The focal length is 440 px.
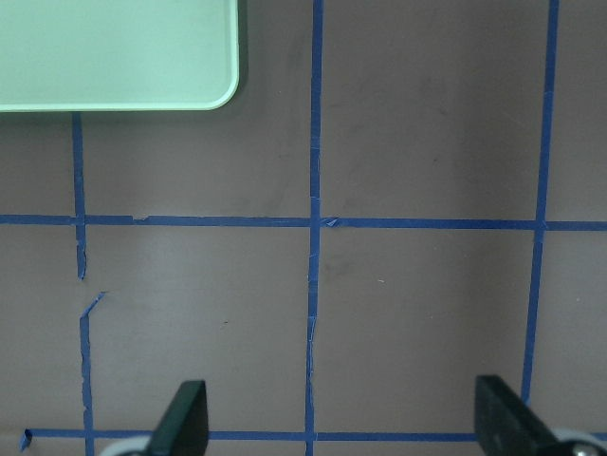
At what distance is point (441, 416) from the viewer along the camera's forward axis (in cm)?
49.1

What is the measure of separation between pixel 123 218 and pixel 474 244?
36.9 cm

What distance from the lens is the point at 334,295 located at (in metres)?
0.471

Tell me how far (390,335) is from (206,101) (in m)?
0.313

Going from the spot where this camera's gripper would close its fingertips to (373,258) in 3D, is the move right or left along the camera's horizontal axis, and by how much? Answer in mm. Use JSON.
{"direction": "right", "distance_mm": 60}

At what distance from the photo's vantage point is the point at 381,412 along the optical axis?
48.9 centimetres

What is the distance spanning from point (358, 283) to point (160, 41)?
12.50 inches

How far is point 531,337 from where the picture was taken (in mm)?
481

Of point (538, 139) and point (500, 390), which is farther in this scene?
point (538, 139)

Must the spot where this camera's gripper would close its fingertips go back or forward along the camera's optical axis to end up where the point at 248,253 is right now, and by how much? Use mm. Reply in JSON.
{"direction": "forward", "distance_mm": 304}

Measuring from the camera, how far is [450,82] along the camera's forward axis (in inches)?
17.48

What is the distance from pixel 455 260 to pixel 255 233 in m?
0.214

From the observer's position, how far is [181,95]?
44.2 cm

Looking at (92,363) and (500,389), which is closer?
(500,389)

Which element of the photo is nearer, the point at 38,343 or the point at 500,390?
the point at 500,390

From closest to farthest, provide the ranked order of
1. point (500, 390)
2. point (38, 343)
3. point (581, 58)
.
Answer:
point (500, 390) < point (581, 58) < point (38, 343)

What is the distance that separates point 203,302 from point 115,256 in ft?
0.342

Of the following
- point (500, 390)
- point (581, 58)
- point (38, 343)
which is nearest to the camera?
point (500, 390)

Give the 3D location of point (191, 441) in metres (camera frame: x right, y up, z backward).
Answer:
(-0.033, -0.061, -0.126)

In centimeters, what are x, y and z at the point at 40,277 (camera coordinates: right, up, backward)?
(-28.0, -5.1, -46.4)

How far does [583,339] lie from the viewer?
1.579 feet

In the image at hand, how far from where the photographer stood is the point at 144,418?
19.15 inches

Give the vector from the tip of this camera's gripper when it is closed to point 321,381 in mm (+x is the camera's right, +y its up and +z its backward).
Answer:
(7, -109, -323)

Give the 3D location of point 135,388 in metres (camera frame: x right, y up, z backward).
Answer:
(-0.186, -0.174, -0.482)

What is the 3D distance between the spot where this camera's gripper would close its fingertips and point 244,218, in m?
0.316

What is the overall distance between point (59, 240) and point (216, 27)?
0.893ft

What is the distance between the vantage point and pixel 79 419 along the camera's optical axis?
0.486 meters
